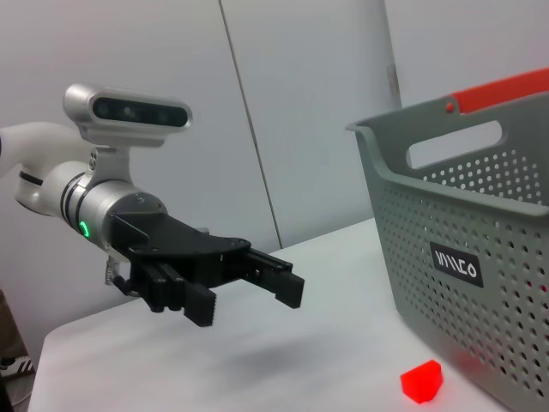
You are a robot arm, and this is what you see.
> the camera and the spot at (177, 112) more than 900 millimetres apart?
No
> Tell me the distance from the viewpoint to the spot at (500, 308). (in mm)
326 millimetres, roughly.
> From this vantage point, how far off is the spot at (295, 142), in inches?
About 31.9 inches from the camera.
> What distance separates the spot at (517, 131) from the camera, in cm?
The depth is 54.9 centimetres.
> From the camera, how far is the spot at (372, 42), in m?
That's 0.811 metres.
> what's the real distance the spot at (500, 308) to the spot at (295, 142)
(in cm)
Roughly 52.5 centimetres in a straight line.
